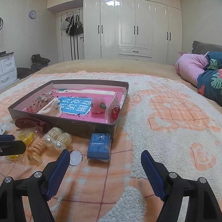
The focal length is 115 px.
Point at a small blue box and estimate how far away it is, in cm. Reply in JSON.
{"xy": [100, 146], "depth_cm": 15.5}
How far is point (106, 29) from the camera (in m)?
1.95
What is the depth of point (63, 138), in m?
0.17
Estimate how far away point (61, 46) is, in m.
2.69
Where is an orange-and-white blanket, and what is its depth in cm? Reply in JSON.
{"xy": [172, 115], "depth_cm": 25.5}
